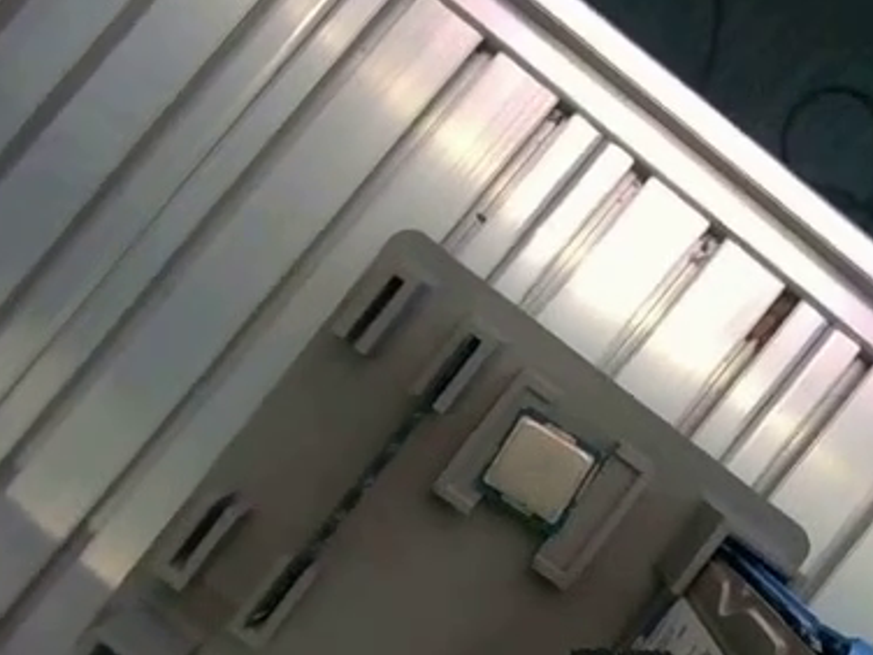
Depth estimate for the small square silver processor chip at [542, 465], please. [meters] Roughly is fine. Estimated at 0.35 meters.
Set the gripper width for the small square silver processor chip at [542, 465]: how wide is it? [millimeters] Around 34 millimeters across.
